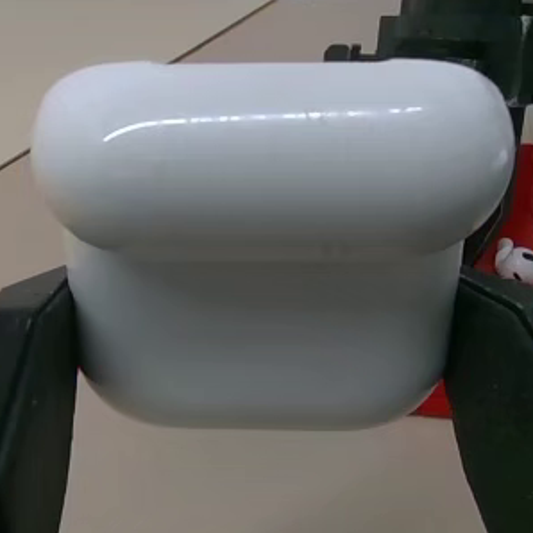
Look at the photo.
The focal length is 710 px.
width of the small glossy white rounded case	1.8 inches
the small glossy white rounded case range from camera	2.9 inches
